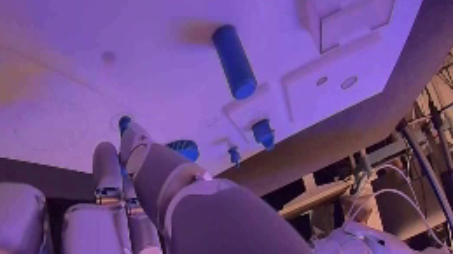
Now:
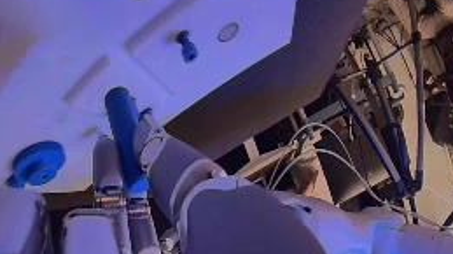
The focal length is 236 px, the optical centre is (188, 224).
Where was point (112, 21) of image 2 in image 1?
[285, 59]
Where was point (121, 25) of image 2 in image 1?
[288, 63]
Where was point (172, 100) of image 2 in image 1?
[288, 128]
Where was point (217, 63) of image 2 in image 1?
[331, 104]
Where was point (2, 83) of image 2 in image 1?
[191, 82]
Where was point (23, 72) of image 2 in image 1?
[210, 79]
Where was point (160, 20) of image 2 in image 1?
[312, 65]
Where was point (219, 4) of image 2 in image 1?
[352, 62]
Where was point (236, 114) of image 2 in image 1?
[322, 146]
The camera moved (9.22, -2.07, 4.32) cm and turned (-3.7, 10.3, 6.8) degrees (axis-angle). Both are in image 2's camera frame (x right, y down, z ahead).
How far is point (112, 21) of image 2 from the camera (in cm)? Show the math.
Same point in image 1: (285, 59)
Lens distortion: too large to triangulate
Depth by eye ≈ 14.0 cm
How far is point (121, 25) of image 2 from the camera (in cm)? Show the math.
Same point in image 1: (288, 63)
Lens distortion: too large to triangulate
Depth by eye ≈ 14.6 cm
